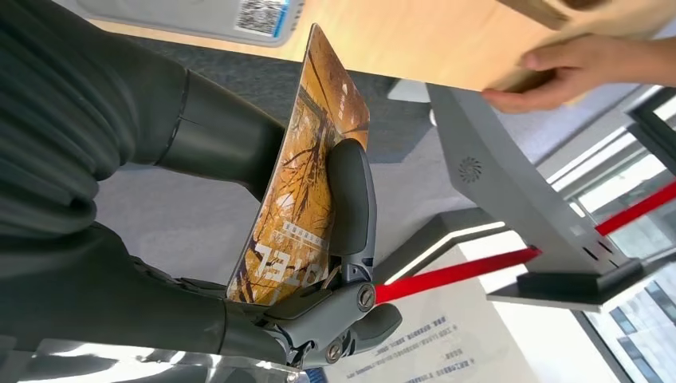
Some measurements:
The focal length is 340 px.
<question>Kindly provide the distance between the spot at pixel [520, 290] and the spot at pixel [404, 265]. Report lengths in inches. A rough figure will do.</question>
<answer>About 86 in apart.</answer>
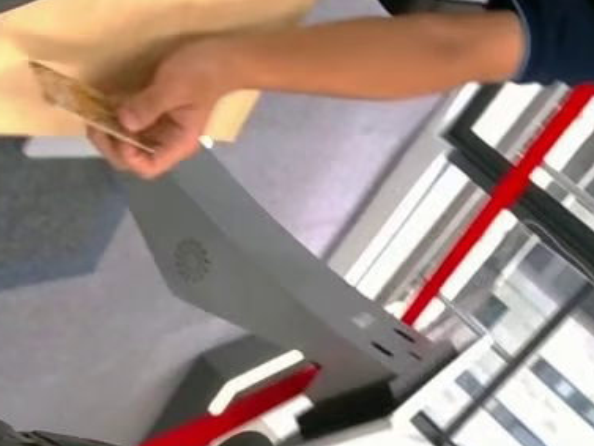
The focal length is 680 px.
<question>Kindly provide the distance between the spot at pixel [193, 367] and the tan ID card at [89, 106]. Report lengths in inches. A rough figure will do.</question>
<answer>About 104 in apart.</answer>
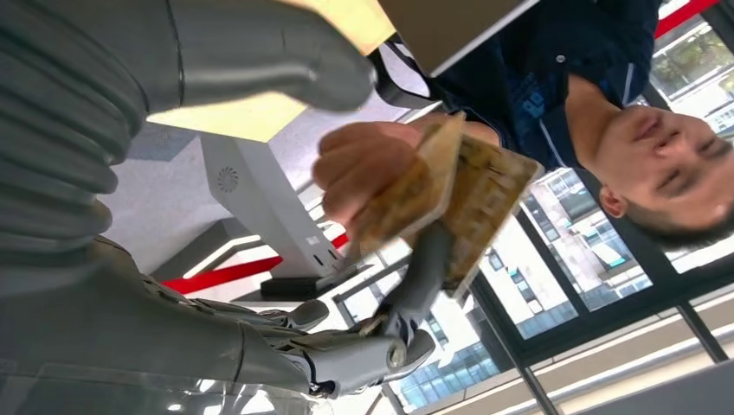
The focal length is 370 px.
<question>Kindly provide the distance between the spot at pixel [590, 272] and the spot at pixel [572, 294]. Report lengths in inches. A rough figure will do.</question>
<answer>About 8 in apart.</answer>
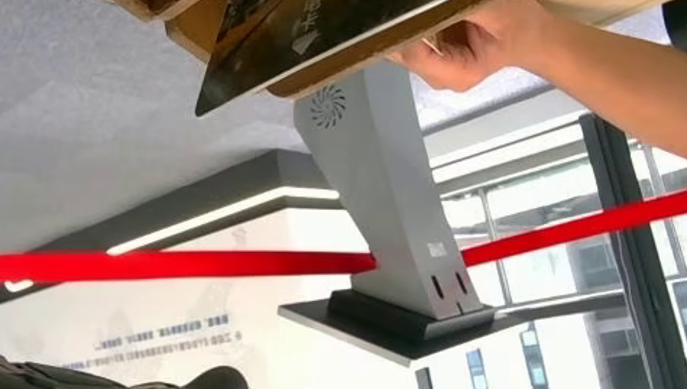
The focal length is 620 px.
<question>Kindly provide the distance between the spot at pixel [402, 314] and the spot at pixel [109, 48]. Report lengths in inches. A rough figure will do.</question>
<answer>About 52 in apart.</answer>
